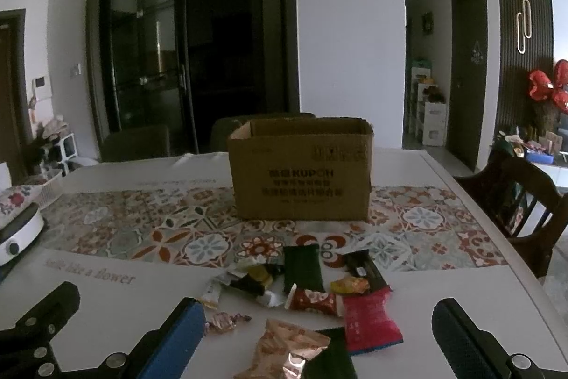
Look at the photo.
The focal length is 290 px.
Q: Need the closer of the copper foil bag near (287, 346) and the dark green packet near (303, 272) to the camera.
A: The copper foil bag.
Q: Say the depth of the small candy near (349, 284). A rough figure will do. Write numbers in words.
A: Thirty-three centimetres.
Q: how far away is the red packet near (370, 329) from the dark green packet near (303, 272)
A rough figure will do. Write numbers in words.
A: Thirteen centimetres.
Q: From where the camera stands, is the red packet near (370, 329) or the cardboard box near (295, 168) closer?
A: The red packet.
